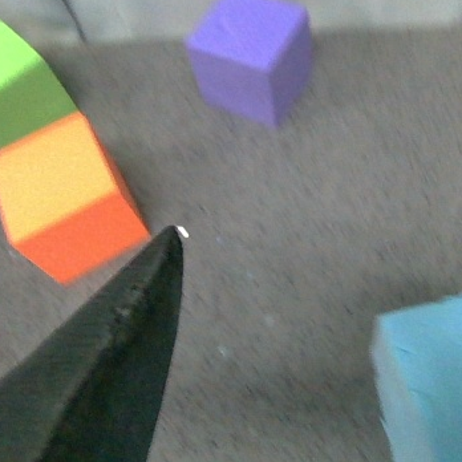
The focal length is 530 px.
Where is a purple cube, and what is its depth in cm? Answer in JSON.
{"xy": [250, 44], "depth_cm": 33.8}
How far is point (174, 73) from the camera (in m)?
0.409
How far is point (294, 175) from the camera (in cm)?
35.3
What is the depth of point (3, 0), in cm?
40.0
